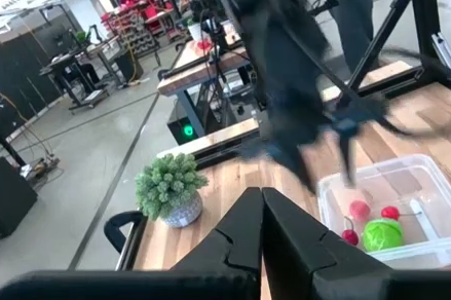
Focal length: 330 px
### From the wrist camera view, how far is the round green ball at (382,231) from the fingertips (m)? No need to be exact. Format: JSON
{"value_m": 0.38}

